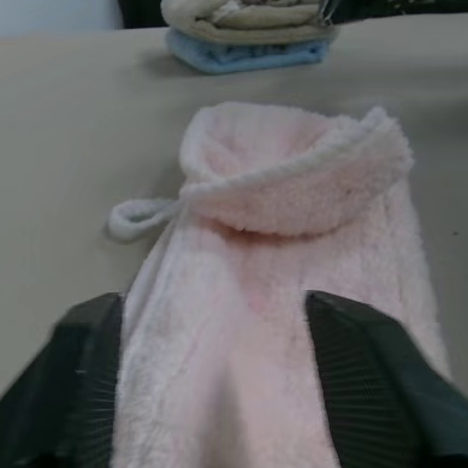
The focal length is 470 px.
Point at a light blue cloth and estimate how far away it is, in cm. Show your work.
Position in the image: (214, 59)
Edge pixels: (170, 50), (321, 60)
Span in the image = sqrt((321 - 170)**2 + (60 - 50)**2) = 151 px
Real span ~ 15.9 cm
Depth = focal length * real span / span in the image = 470 * 15.9 / 151 = 49.5 cm
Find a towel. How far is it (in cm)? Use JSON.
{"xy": [292, 205], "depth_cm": 19.2}
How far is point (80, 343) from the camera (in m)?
0.075
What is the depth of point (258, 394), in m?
0.131
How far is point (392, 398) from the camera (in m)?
0.065
